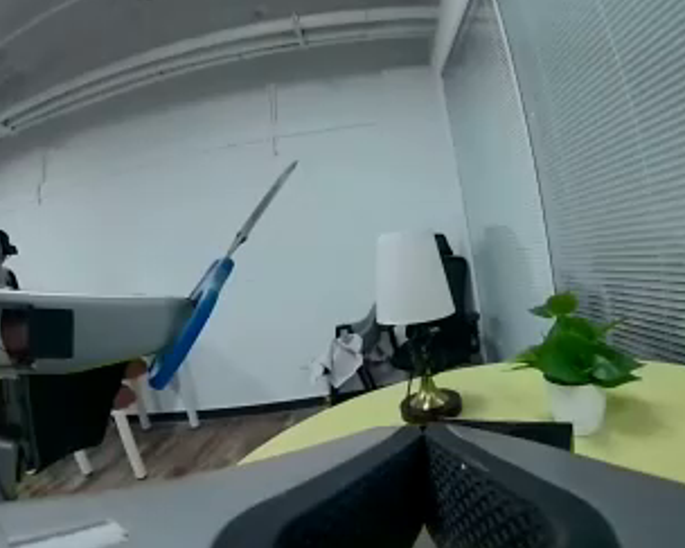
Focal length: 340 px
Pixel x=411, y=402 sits 0.69 metres from the camera.
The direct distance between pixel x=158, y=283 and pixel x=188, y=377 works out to 0.80 metres.
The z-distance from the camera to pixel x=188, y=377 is 2.79 metres.
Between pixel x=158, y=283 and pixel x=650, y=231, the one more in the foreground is pixel x=650, y=231.
